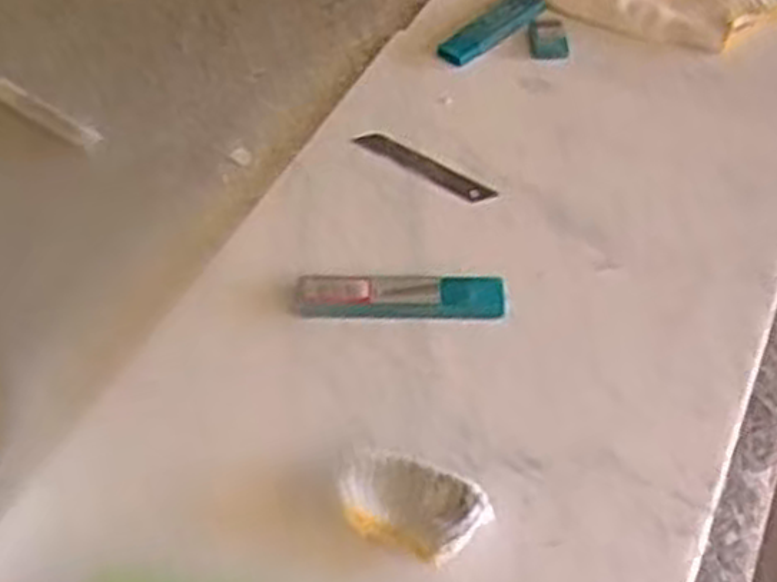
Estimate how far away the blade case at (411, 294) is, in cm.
60.7
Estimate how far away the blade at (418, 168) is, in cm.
69.4
